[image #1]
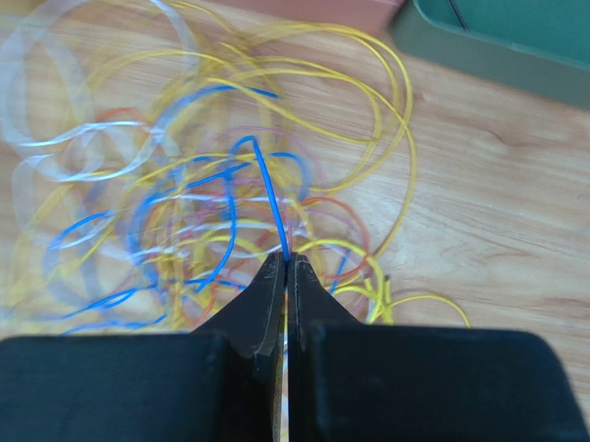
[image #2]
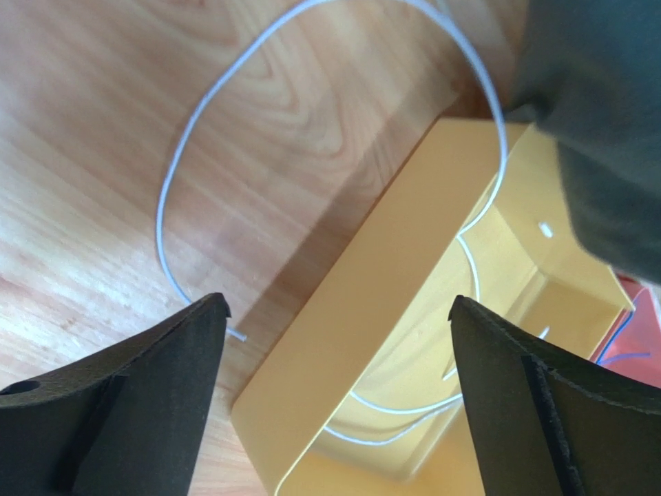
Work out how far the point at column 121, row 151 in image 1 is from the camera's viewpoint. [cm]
approximately 24.0 cm

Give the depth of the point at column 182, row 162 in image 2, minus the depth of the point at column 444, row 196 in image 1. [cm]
-5.8 cm

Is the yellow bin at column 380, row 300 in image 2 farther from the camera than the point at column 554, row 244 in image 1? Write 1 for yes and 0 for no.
0

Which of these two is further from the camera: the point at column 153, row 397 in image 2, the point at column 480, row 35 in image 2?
the point at column 480, row 35 in image 2

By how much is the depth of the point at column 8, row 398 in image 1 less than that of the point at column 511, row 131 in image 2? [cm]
16.4 cm

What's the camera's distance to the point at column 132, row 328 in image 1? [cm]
approximately 25.9 cm

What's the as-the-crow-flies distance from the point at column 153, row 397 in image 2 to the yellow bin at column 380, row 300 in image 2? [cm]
approximately 12.2 cm

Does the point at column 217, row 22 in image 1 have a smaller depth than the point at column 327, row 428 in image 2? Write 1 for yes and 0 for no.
1

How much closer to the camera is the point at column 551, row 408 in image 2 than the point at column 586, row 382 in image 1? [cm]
17.5 cm

